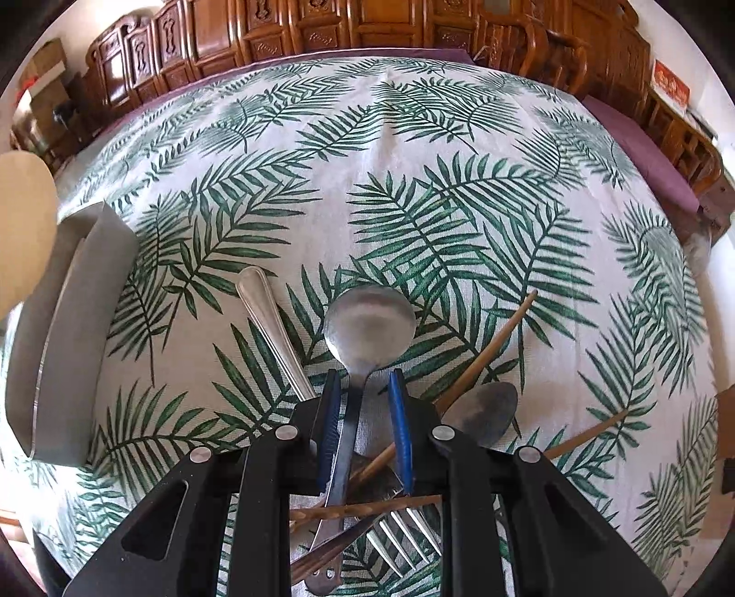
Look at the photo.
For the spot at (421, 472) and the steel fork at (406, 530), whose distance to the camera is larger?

steel fork at (406, 530)

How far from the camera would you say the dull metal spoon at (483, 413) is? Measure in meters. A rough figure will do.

0.12

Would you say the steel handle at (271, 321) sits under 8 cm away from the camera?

No

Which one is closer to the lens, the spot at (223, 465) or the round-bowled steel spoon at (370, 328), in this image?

spot at (223, 465)

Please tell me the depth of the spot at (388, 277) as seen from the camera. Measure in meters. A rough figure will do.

0.15

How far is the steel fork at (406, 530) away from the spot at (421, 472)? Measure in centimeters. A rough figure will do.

7

